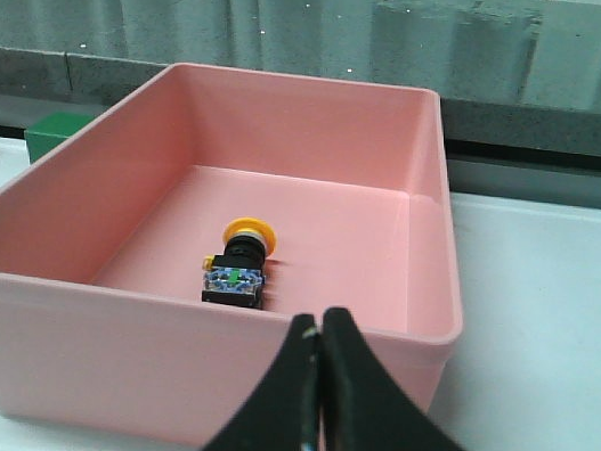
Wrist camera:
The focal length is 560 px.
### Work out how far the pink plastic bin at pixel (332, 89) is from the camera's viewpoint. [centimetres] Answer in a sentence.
From the lens, the pink plastic bin at pixel (332, 89) is about 49.2 cm away.

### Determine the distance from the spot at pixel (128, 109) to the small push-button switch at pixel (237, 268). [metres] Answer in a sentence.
The vector from the spot at pixel (128, 109) to the small push-button switch at pixel (237, 268) has a length of 0.153 m.

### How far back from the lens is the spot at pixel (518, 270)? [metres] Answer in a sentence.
In this image, the depth of the spot at pixel (518, 270) is roughly 0.437 m.

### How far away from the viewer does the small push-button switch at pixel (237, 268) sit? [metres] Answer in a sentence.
The small push-button switch at pixel (237, 268) is at a depth of 0.366 m.

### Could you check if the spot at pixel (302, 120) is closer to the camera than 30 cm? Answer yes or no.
no

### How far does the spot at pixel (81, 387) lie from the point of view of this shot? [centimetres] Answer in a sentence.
The depth of the spot at pixel (81, 387) is 27.7 cm.

